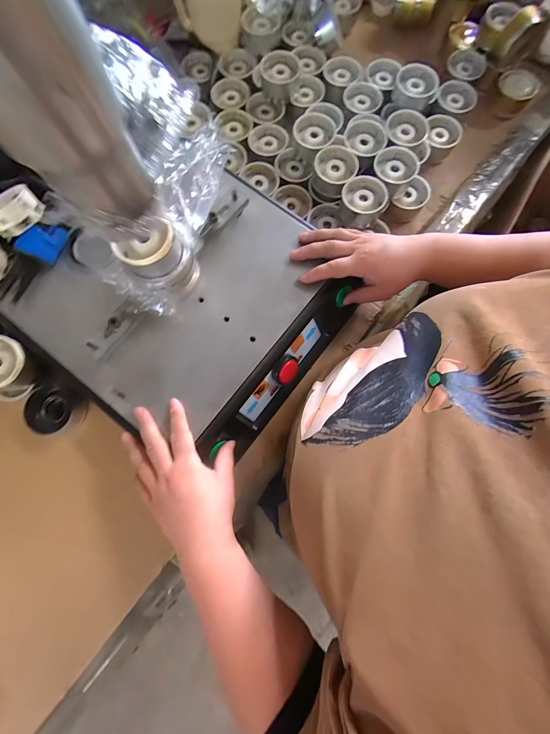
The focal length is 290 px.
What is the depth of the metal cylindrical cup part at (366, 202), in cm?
45.8
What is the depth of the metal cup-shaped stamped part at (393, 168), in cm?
44.0
